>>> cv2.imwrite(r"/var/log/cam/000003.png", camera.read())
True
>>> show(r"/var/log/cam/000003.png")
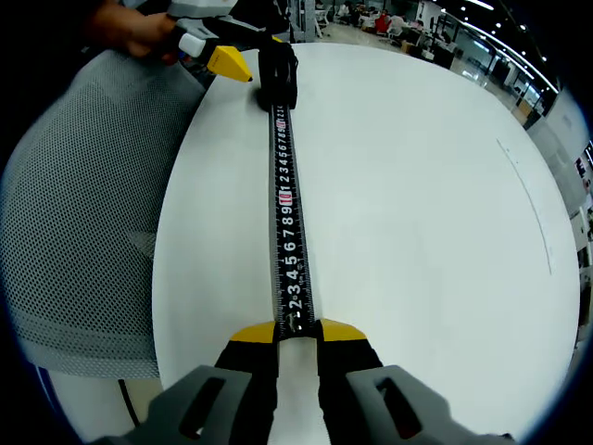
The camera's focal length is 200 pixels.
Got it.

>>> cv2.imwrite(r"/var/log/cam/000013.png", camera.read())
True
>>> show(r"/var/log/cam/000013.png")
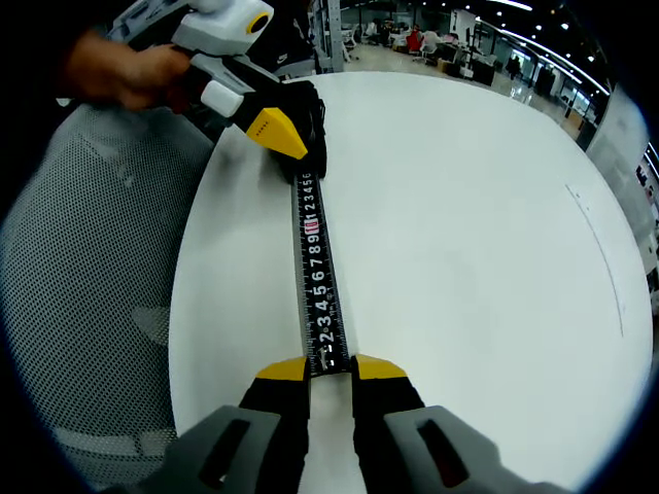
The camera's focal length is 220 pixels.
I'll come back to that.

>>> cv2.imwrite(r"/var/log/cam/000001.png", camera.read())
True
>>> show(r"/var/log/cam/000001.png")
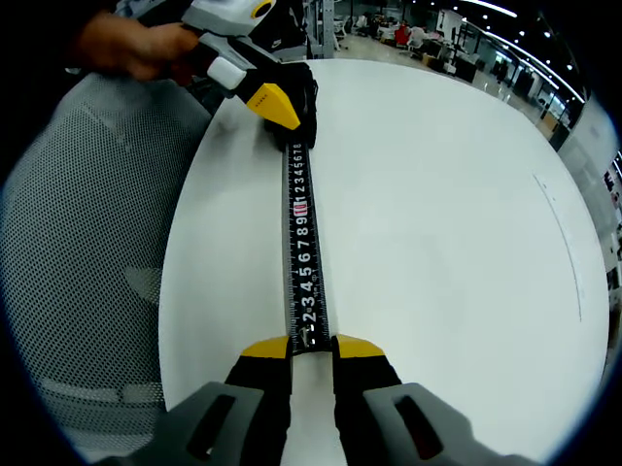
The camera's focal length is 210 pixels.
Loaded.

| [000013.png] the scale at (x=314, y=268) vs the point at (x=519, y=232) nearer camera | The scale at (x=314, y=268). |
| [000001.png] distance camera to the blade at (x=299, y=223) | 6 inches. |
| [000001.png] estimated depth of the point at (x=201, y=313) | 5 inches. |
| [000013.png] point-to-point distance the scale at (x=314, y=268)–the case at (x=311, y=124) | 5 inches. |
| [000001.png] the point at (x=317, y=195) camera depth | 7 inches. |
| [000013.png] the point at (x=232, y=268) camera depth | 6 inches. |
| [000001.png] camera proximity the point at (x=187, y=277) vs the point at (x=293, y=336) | The point at (x=293, y=336). |
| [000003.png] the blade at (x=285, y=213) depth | 6 inches. |
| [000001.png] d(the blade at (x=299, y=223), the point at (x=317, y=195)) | 2 inches. |
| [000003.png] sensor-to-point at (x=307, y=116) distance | 8 inches. |
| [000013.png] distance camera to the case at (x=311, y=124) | 6 inches. |
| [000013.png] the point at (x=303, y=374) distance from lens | 3 inches. |
